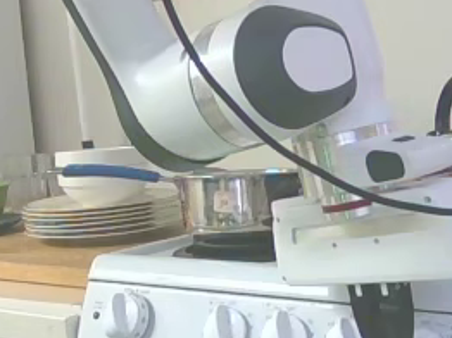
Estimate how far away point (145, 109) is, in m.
0.498
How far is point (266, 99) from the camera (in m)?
0.439
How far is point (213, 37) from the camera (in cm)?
45.3
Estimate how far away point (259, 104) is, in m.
0.440
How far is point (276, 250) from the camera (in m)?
0.617
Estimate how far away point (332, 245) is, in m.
0.569
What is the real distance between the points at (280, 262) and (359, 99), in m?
0.177
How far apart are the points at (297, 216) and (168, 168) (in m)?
0.120
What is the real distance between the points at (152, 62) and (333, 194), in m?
0.166
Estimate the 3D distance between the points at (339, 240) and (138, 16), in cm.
23.4
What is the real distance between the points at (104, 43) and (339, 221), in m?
0.227
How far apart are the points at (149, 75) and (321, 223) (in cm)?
18.6
